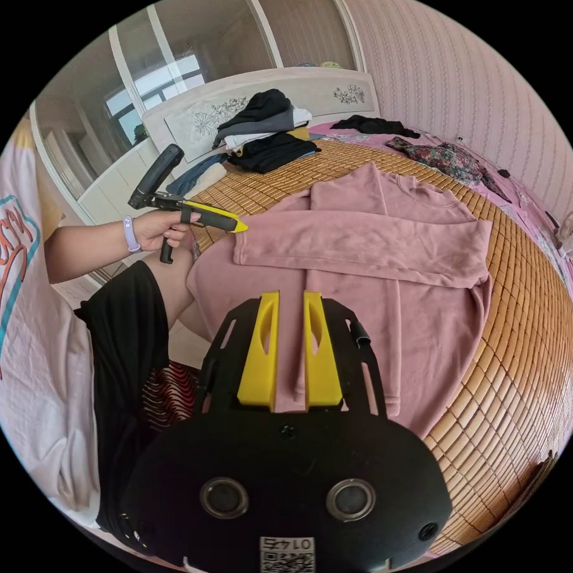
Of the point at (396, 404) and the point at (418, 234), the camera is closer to the point at (396, 404).
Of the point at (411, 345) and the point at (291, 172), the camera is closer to the point at (411, 345).
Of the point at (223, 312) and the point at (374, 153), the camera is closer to the point at (223, 312).
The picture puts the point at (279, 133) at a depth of 65.2 centimetres.
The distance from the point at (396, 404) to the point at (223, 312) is 33.3 centimetres.
